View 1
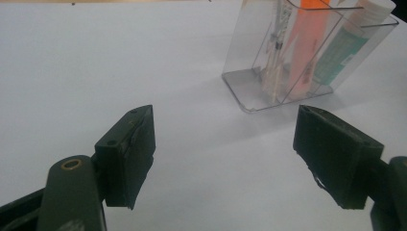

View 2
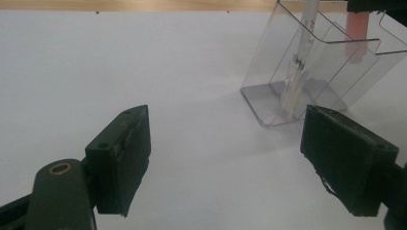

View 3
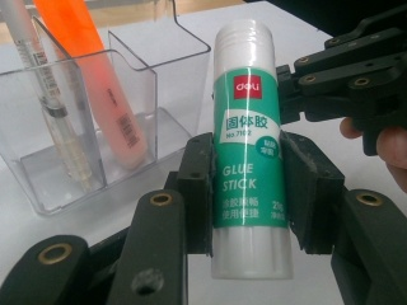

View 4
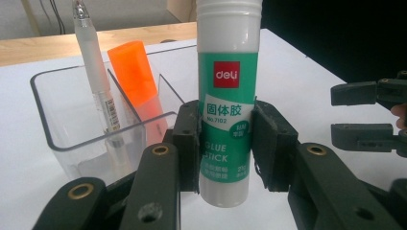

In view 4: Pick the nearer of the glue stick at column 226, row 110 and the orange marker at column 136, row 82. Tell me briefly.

I'd say the glue stick.

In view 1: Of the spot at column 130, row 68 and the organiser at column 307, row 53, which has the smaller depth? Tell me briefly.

It looks like the organiser at column 307, row 53 is nearer.

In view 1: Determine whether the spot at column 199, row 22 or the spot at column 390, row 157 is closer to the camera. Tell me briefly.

Looks like the spot at column 390, row 157.

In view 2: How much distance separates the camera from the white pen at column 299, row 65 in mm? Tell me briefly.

Estimated at 168 millimetres.

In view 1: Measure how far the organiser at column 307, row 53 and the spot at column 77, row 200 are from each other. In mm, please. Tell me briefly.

The distance is about 170 millimetres.

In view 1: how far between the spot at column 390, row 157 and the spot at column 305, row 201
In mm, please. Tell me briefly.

Approximately 111 millimetres.

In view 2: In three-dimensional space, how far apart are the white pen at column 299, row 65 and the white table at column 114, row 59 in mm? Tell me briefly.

About 194 millimetres apart.

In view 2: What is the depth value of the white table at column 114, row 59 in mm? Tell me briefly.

That's 252 millimetres.

